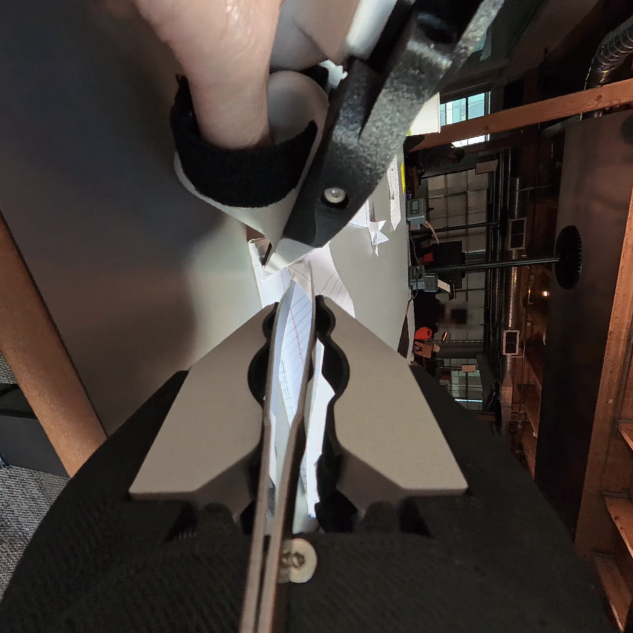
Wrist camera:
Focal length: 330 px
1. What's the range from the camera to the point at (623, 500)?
Roughly 180.1 inches
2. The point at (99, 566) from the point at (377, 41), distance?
Roughly 4.1 inches
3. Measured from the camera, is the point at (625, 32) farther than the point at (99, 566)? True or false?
True
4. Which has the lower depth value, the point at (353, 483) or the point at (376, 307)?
The point at (353, 483)
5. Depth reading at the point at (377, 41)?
Roughly 2.6 inches
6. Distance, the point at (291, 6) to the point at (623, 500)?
Roughly 263.0 inches
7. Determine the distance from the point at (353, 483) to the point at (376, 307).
Roughly 19.0 inches
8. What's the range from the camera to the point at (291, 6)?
Roughly 3.1 inches
